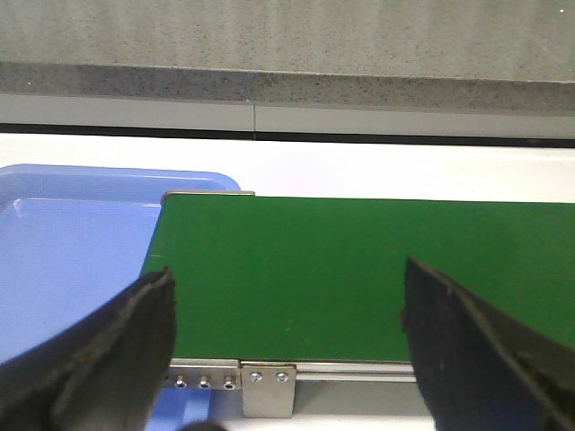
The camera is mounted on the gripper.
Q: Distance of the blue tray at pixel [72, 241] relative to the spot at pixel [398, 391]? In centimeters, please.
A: 31.7
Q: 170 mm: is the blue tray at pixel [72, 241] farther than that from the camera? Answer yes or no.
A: Yes.
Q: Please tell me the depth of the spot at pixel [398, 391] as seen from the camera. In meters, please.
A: 0.322
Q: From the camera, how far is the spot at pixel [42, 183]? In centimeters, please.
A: 45.4
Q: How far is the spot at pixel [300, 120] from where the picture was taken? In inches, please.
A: 21.8
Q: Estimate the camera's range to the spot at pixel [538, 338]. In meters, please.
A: 0.077
